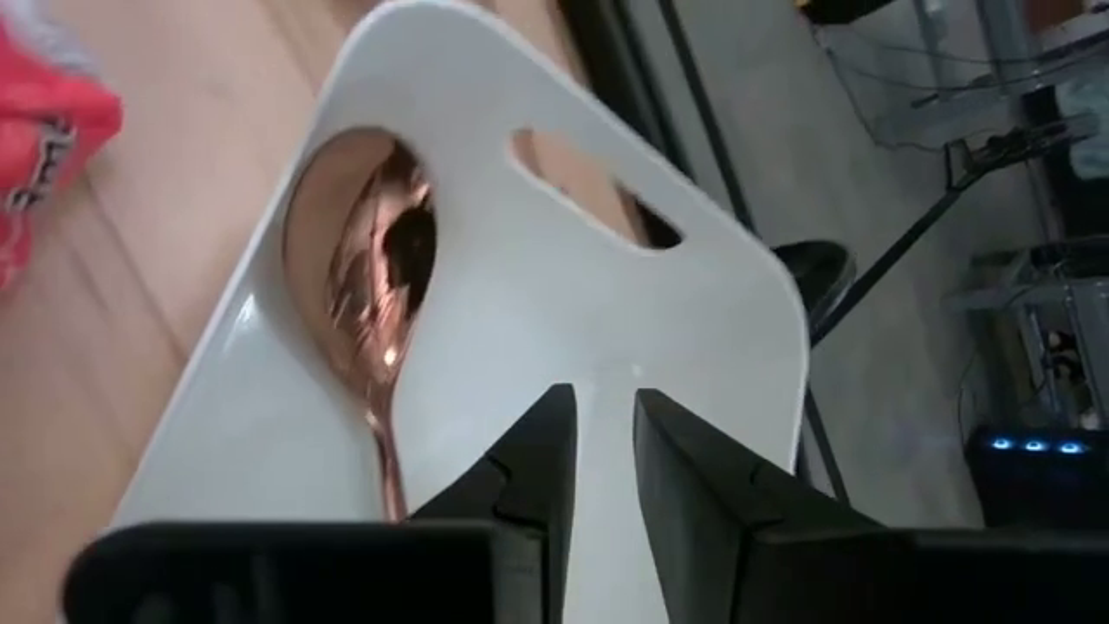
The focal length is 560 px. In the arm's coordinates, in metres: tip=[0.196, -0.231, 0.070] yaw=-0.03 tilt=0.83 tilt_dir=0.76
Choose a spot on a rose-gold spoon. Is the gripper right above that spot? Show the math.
Rose-gold spoon: pixel (373, 314)
Where the gripper would land: (424, 413)
Offset right in the picture ≈ -0.027 m
Offset up in the picture ≈ 0.024 m
Picture right, in the arm's axes = (cos(yaw), sin(yaw)) = (cos(-0.03), sin(-0.03)) = (1.000, -0.030)
Picture up, in the arm's axes = (-sin(yaw), cos(yaw)) = (0.030, 1.000)
Move = offset right × picture right + offset up × picture up = -0.027 × (1.000, -0.030) + 0.024 × (0.030, 1.000) = (-0.026, 0.025) m
New position = tip + move = (0.196, -0.231) + (-0.026, 0.025) = (0.170, -0.206) m
Length of the move = √((-0.026)² + 0.025²) = 0.036 m
Lined up (within 0.02 m)? 0.036 ≥ 0.02, so no
